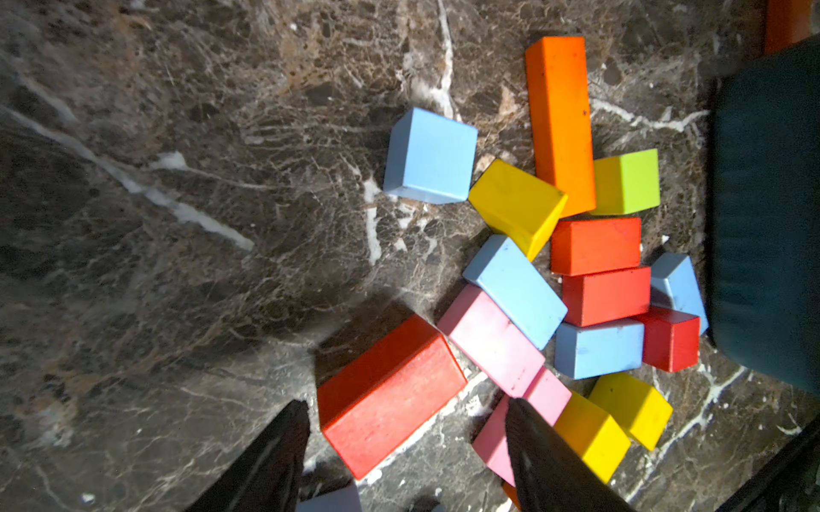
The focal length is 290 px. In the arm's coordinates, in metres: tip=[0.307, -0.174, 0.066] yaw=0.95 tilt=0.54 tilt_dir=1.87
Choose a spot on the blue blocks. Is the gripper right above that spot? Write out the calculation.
Blue blocks: at (429, 156)
Where the gripper would land: (383, 378)
Offset right in the picture ≈ 0.018 m
Offset up in the picture ≈ 0.084 m
Picture right, in the arm's axes = (cos(yaw), sin(yaw)) = (cos(0.95), sin(0.95)) = (0.582, 0.813)
Picture up, in the arm's axes = (-sin(yaw), cos(yaw)) = (-0.813, 0.582)
Move = offset right * picture right + offset up * picture up = 0.018 * (0.582, 0.813) + 0.084 * (-0.813, 0.582) = (-0.058, 0.064) m
Goal = tip + move = (0.307, -0.174) + (-0.058, 0.064) = (0.249, -0.110) m
Length of the move = sqrt((-0.058)^2 + 0.064^2) = 0.086 m
Lined up (within 0.02 m)? 0.086 >= 0.02, so no
